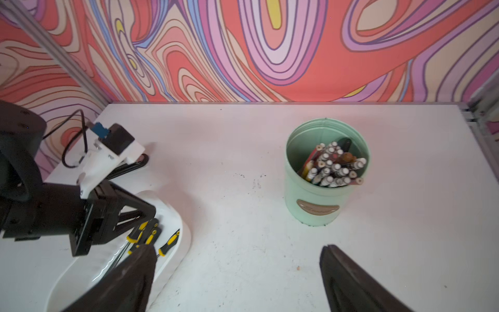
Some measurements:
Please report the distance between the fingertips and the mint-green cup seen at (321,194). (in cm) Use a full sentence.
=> Right now, the mint-green cup seen at (321,194) is 16.1 cm from the gripper tips.
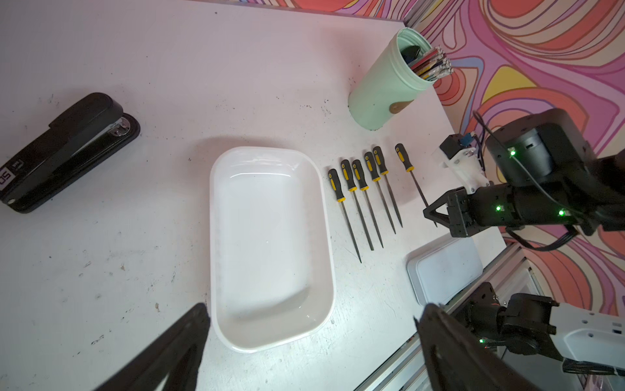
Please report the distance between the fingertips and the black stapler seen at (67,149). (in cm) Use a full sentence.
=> Right now, the black stapler seen at (67,149) is 33.8 cm from the gripper tips.
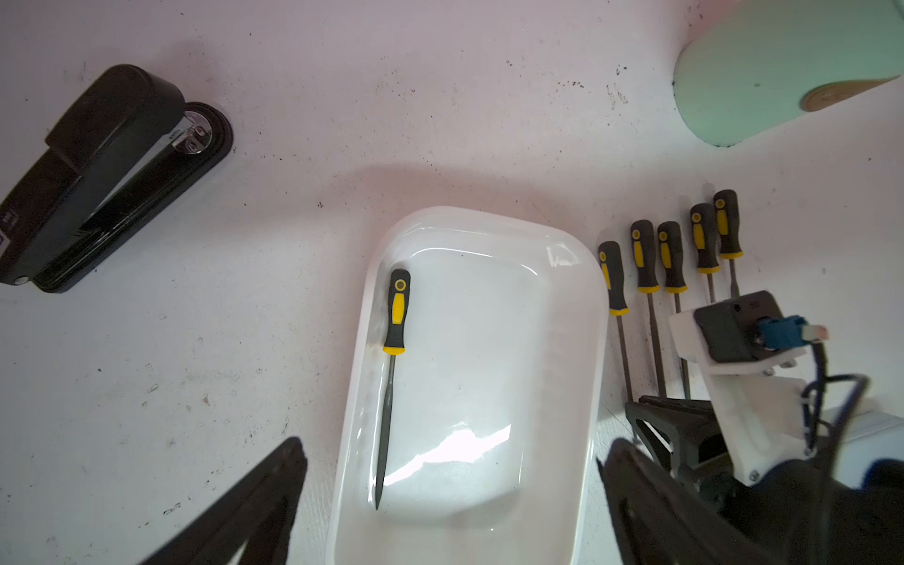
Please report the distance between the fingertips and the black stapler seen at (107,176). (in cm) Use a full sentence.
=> Right now, the black stapler seen at (107,176) is 24.9 cm from the gripper tips.
